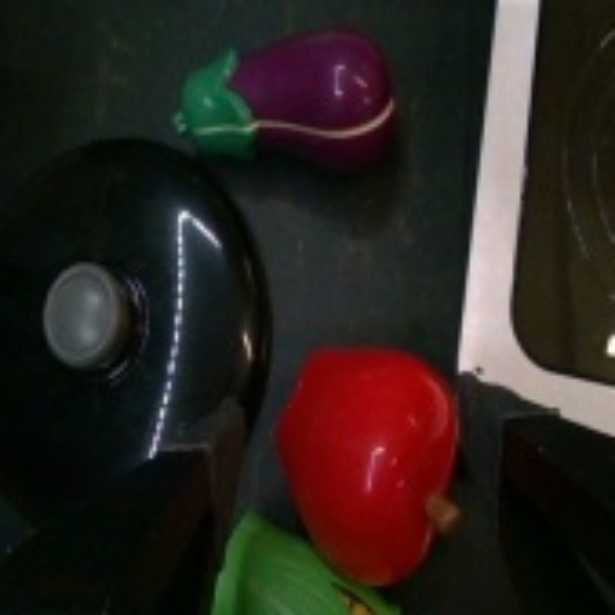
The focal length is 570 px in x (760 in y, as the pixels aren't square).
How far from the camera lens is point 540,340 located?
17.3 cm

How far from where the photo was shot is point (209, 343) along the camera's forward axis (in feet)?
0.633

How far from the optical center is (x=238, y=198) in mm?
213

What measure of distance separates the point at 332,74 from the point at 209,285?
66mm

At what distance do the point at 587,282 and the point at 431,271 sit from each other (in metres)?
0.052

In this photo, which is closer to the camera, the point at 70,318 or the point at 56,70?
the point at 70,318

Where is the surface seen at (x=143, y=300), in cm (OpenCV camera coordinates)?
(-5.5, -0.2, 19.5)

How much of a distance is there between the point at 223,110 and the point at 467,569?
140mm

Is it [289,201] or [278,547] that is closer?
[278,547]

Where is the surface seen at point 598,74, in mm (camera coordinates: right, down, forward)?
(96, -58, 183)

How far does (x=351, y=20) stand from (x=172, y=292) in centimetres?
10.3

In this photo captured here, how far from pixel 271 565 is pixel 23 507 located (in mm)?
92

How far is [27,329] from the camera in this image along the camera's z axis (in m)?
0.200

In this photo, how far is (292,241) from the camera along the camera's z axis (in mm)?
209

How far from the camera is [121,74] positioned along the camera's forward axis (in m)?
0.226

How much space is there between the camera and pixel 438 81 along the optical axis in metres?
0.212

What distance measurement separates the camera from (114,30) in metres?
0.229

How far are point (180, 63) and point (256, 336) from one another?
0.088 meters

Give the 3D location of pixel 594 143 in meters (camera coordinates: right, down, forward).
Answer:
(0.093, -0.040, 0.180)

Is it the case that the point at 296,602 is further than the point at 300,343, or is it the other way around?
the point at 300,343

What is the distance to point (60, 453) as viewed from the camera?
0.192m
